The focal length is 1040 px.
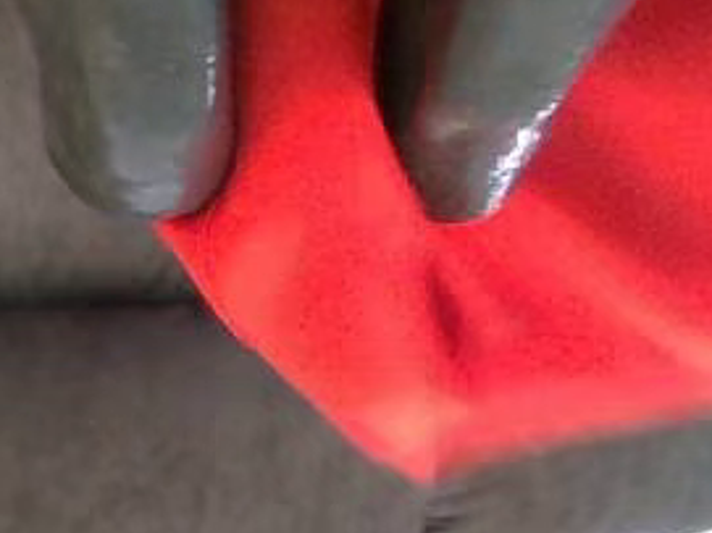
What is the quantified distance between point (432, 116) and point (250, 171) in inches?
0.63

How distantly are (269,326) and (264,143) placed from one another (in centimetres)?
1.9

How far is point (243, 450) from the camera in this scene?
0.632m

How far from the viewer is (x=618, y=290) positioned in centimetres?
10.7

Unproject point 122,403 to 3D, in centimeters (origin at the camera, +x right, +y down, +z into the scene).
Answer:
(-13.0, 7.6, 57.2)

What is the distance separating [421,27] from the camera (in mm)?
68

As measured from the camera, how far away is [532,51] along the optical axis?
0.214 feet

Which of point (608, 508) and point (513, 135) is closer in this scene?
point (513, 135)

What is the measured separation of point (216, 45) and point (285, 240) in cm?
2.2

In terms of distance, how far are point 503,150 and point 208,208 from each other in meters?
0.025

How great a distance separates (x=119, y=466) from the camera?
56.7 cm

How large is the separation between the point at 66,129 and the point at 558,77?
0.109 ft

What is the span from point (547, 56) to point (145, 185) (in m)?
0.030

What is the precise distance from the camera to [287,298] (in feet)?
0.285

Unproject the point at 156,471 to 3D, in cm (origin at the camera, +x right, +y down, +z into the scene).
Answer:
(-11.3, 11.5, 58.4)

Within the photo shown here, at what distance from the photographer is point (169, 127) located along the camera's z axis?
69 mm

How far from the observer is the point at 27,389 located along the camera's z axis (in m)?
0.534

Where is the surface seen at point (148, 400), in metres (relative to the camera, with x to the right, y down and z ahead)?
(-0.117, 0.076, 0.585)

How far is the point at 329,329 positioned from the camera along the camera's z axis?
3.44 inches
